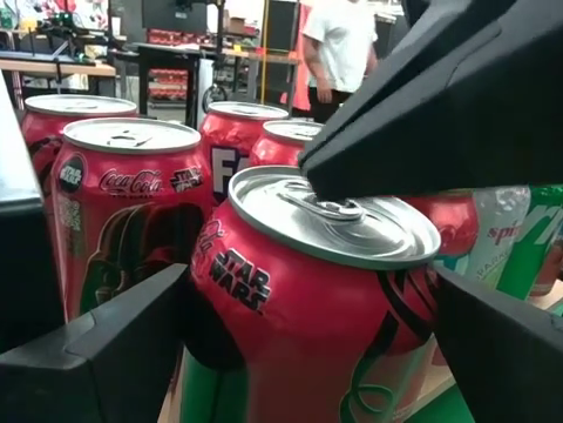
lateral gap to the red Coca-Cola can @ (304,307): 0.4 cm left
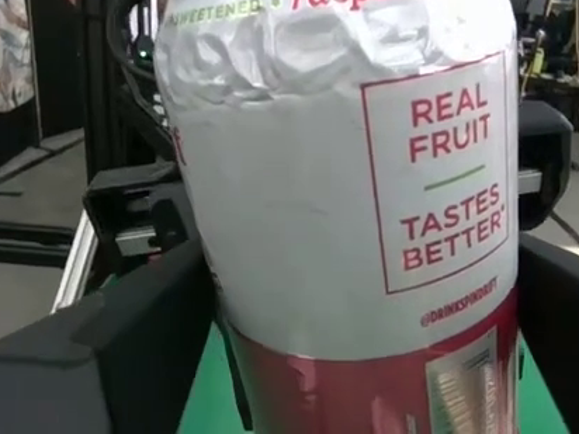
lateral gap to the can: 0.6 cm left
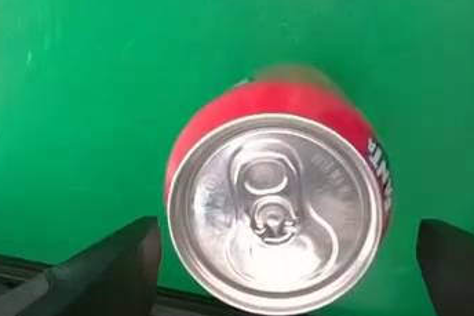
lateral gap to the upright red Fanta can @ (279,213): 0.3 cm left
